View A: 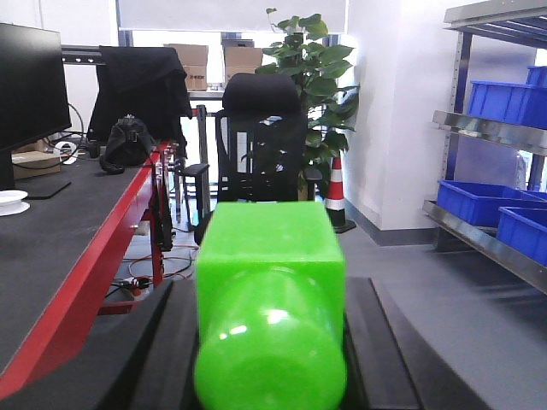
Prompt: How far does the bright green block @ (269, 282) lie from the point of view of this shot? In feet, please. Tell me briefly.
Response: The depth is 0.3 ft.

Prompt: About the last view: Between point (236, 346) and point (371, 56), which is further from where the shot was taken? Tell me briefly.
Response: Point (371, 56) is deeper.

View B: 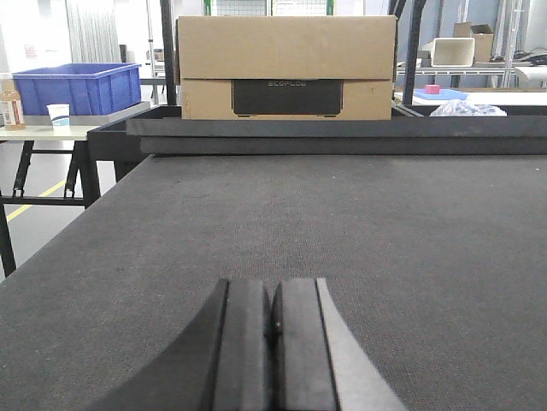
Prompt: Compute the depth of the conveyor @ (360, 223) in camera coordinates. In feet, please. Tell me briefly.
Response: The conveyor @ (360, 223) sits about 1.9 ft away.

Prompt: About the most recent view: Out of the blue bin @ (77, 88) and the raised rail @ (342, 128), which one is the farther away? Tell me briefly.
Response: I think the blue bin.

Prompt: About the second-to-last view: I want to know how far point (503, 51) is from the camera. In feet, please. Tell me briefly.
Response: Estimated at 7.7 ft.

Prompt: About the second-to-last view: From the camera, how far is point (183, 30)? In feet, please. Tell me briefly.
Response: I'd say 9.8 ft.

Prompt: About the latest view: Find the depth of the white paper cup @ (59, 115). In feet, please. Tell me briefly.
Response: Roughly 4.5 ft.

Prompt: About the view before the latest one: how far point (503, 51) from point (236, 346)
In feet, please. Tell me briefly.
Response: I'd say 9.0 ft.

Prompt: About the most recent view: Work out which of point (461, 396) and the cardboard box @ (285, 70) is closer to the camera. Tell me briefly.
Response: The closer one is point (461, 396).

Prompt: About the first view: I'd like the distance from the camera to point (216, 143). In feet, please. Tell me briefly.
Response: 7.0 ft, roughly.

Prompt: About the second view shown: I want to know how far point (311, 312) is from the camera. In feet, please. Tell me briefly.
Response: Close to 0.3 ft.

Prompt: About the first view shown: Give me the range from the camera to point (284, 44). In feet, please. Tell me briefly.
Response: Depth: 9.1 ft.

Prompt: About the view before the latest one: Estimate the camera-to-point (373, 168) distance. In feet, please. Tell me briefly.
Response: Estimated at 8.7 ft.

